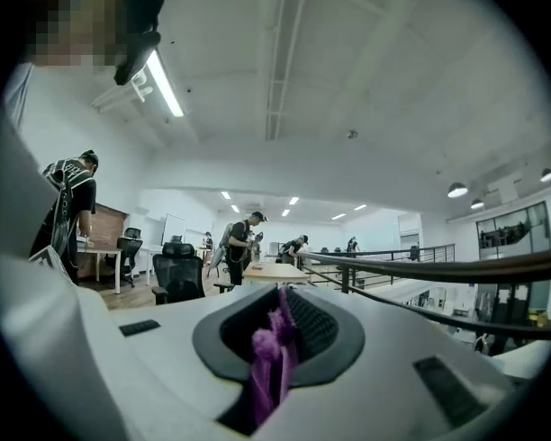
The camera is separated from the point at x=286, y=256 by 3.34m.
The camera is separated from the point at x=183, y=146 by 2.66m.
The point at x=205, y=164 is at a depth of 2.66m.
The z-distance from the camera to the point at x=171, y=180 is 2.56m.
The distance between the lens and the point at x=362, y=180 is 2.88m.
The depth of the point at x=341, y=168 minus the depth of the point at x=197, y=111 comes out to 0.89m.
